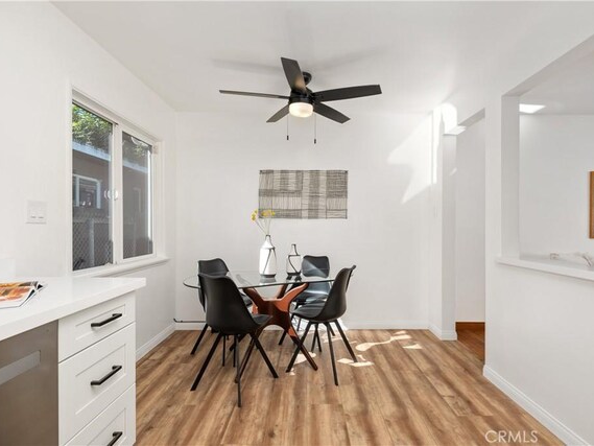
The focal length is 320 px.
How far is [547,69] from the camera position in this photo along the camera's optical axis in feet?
6.37

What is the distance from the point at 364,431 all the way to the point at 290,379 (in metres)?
0.80

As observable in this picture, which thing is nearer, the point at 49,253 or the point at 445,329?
the point at 49,253

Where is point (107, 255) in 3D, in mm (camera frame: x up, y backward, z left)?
(-276, -2764, 1618)

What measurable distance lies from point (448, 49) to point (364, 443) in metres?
2.77

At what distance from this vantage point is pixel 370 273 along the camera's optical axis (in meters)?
3.85

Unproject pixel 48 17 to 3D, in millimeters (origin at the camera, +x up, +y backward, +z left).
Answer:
(1253, -1983, 1509)

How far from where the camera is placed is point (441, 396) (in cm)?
227

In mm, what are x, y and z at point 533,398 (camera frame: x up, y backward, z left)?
(-1154, -2027, -1563)

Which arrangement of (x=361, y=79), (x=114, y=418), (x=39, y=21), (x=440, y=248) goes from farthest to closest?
(x=440, y=248)
(x=361, y=79)
(x=39, y=21)
(x=114, y=418)

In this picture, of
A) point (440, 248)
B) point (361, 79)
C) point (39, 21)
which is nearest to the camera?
point (39, 21)

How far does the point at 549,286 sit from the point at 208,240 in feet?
10.8

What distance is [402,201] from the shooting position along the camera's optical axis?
3838mm

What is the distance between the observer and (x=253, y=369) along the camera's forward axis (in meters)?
2.74

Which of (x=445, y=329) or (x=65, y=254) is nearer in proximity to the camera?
(x=65, y=254)

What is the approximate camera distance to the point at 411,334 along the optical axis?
361 cm

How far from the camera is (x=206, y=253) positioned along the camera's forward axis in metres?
3.88

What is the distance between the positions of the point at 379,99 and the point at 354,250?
5.70ft

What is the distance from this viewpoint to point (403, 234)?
12.6ft

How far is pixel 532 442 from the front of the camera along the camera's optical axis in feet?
5.82

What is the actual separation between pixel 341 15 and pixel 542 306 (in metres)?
2.28

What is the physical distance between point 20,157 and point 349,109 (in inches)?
119
